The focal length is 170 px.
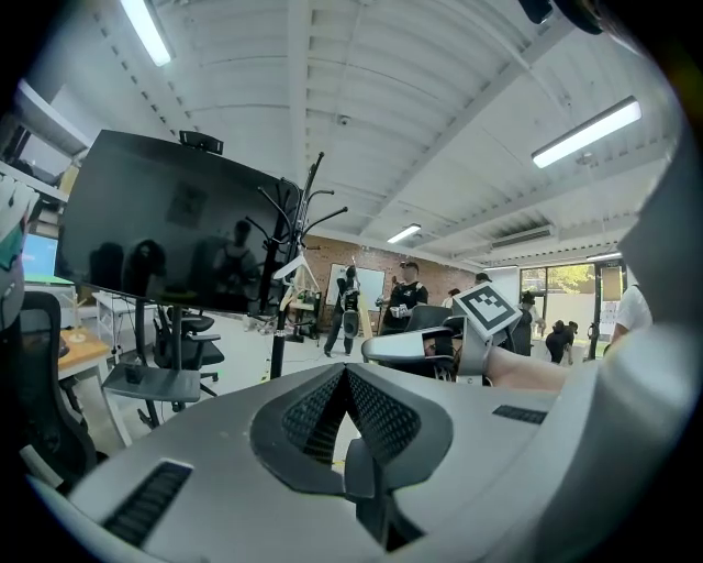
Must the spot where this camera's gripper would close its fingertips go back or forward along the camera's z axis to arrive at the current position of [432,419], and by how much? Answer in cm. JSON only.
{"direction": "back", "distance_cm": 6.6}

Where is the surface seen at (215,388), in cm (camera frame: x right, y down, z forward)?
(-131.0, 109.7, 120.2)

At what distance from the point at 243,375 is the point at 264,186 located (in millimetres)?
1995

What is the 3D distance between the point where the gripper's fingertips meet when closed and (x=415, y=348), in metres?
0.09

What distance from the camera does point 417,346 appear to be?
0.547ft

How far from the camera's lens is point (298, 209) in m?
0.67

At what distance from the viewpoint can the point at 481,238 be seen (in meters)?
3.58

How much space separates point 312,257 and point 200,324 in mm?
3032

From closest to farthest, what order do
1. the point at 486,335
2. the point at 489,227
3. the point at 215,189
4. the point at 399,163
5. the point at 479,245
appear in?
the point at 486,335
the point at 215,189
the point at 399,163
the point at 489,227
the point at 479,245

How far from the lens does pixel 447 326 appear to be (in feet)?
0.57

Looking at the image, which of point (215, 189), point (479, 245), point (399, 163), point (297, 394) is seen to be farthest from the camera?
point (479, 245)

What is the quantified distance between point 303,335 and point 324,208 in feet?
9.54

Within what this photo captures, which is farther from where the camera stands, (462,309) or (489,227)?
(489,227)

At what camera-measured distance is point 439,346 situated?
16.3cm

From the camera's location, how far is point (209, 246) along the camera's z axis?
585 millimetres

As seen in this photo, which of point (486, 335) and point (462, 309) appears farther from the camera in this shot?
point (462, 309)

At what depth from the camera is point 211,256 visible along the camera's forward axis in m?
0.59

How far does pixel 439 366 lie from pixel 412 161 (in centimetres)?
251.8

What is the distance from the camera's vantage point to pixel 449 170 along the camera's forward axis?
1.87m

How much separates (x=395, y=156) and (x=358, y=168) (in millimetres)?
588

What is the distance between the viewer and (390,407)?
0.201ft

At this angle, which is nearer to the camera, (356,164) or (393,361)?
(393,361)

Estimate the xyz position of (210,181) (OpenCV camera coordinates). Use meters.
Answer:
(-0.619, -0.433, 0.556)

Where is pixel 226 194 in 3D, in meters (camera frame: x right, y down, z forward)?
(-0.552, -0.383, 0.611)

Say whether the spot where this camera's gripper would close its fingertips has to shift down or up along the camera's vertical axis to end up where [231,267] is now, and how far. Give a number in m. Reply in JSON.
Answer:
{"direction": "up", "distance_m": 0.100}

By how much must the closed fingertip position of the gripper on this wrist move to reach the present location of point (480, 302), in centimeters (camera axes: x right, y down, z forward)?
(14.5, -2.5, 5.2)

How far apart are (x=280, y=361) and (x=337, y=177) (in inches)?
106.82
